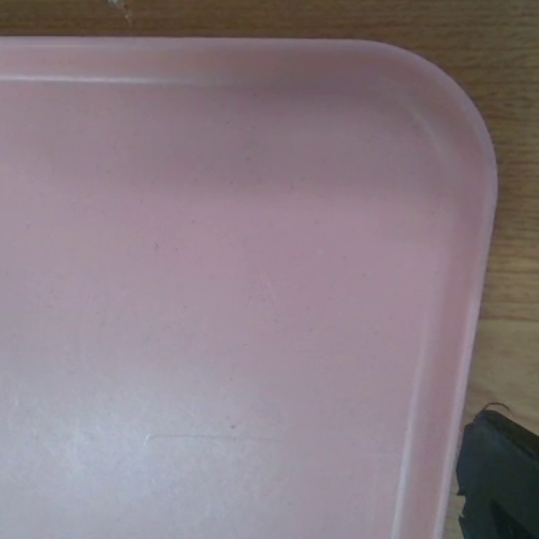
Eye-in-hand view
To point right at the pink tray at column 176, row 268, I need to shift 0.01m left and 0.00m up.
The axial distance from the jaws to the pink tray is 0.06m.
